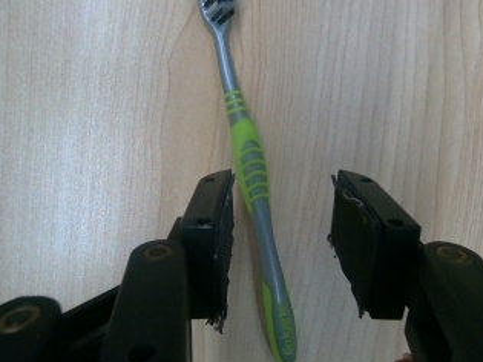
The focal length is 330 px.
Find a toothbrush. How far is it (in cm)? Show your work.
Pixel: (255, 190)
Endpoints: (240, 184), (267, 178)
Apparent span = √((267 - 240)² + (184 - 178)²) = 28 px
Real span ≈ 1.1 cm
Depth = focal length · real span / apparent span = 330 · 1.1 / 28 = 13.0 cm
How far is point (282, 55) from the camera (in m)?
0.145
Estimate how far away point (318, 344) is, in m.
0.163
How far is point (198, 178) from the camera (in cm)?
14.5
